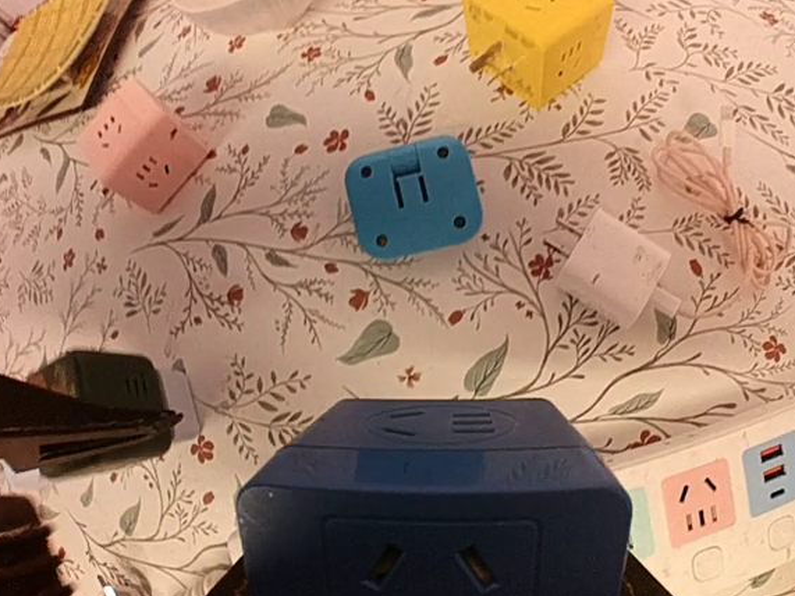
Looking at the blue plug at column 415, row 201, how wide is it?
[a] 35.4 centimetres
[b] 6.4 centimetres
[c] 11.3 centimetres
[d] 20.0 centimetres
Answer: [b]
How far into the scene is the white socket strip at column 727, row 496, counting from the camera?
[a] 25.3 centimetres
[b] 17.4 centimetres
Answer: [b]
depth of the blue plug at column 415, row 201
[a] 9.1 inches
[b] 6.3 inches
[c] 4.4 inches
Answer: [a]
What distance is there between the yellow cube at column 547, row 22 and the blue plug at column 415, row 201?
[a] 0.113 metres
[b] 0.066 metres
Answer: [a]
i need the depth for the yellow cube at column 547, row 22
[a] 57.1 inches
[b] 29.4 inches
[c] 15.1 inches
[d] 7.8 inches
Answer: [d]
